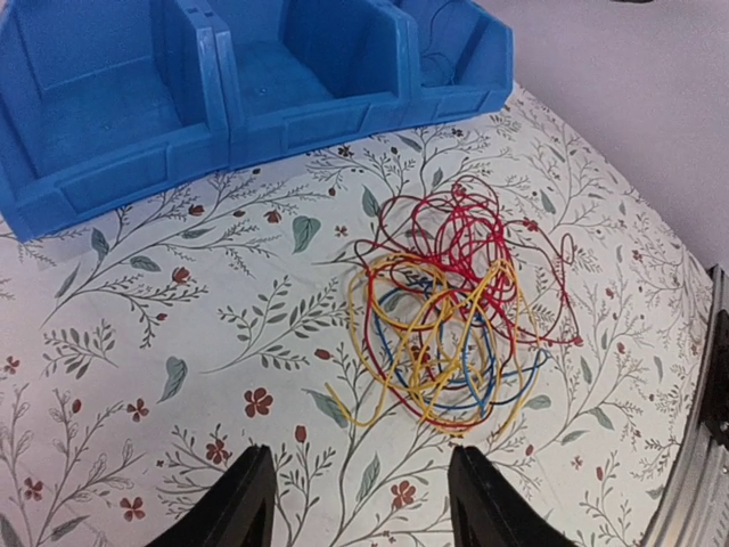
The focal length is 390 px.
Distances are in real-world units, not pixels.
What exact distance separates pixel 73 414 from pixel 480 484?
211mm

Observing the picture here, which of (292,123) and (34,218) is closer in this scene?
(34,218)

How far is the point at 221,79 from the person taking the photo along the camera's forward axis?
206 millimetres

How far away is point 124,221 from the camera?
0.774 ft

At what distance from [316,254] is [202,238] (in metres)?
0.078

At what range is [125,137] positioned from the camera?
268 mm

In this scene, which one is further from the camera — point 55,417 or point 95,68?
point 95,68

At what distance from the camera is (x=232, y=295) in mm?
230

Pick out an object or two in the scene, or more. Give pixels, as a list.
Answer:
- cables (456, 308)

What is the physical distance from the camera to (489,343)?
25.6cm

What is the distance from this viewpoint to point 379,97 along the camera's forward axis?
0.286 meters

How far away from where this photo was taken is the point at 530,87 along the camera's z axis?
55.1 centimetres

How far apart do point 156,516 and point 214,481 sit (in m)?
0.038

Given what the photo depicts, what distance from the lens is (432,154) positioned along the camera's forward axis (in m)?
0.352

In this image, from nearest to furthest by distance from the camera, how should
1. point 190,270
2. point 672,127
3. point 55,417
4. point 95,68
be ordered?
point 55,417, point 190,270, point 95,68, point 672,127

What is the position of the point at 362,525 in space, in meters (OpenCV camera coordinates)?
(0.001, 0.137, 0.176)

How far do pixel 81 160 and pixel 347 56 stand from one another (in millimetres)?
247

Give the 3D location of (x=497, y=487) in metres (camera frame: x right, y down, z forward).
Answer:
(0.029, 0.046, 0.069)
